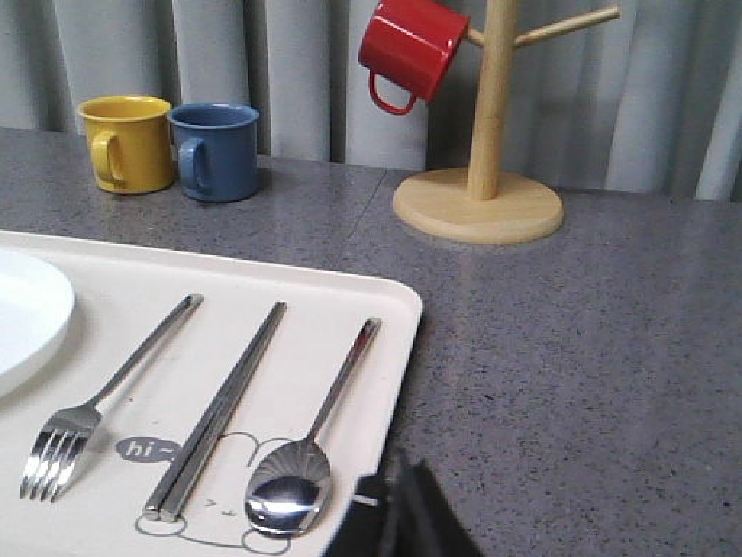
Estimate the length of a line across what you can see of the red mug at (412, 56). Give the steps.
Real span ≈ 7.0 cm
Endpoints: (366, 33), (445, 73)
Apparent span = √((445 − 366)² + (73 − 33)²) = 89 px
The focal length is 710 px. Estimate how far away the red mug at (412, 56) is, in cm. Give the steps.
Distance from the camera = focal length × real span ÷ apparent span = 710 × 7.0 ÷ 89 = 55.8 cm
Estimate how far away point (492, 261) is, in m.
0.544
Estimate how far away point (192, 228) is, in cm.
56.7
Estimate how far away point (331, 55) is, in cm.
69.5
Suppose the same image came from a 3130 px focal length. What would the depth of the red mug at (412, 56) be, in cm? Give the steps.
Distance from the camera = focal length × real span ÷ apparent span = 3130 × 7.0 ÷ 89 = 246.2 cm
